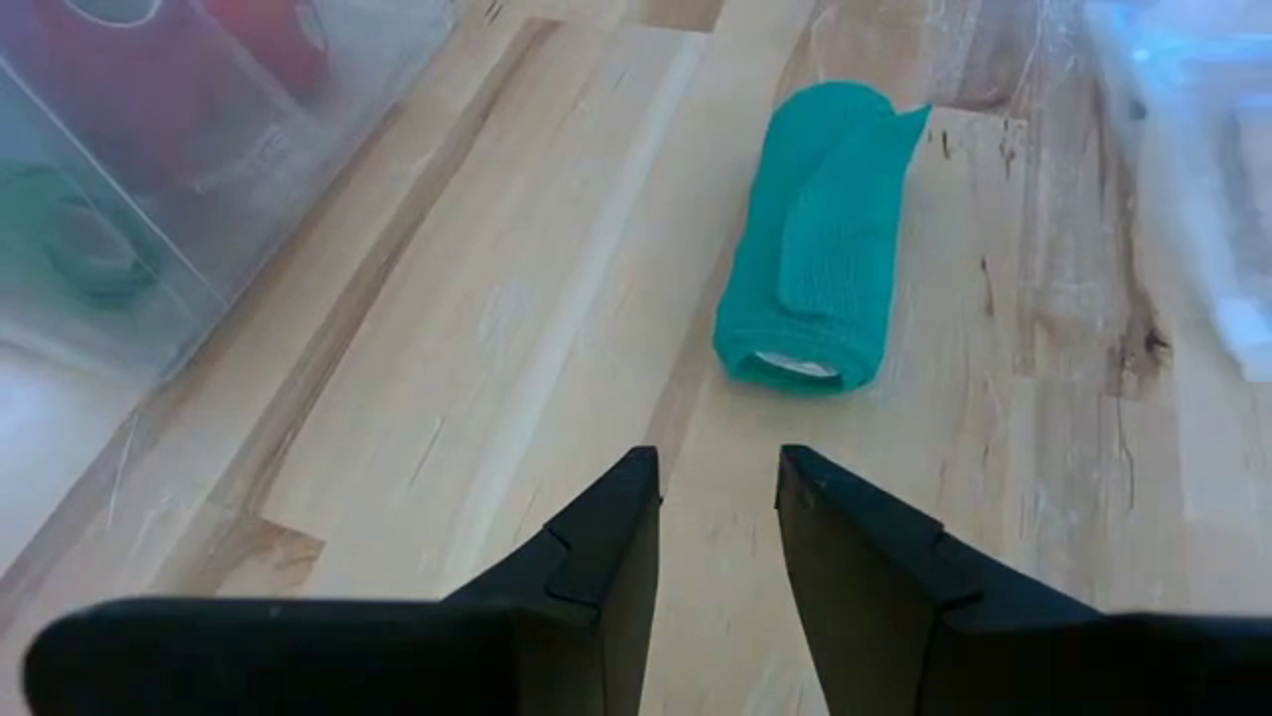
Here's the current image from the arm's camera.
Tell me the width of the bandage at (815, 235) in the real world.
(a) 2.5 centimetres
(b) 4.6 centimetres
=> b
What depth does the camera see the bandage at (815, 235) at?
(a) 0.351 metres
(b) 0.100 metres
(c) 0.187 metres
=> c
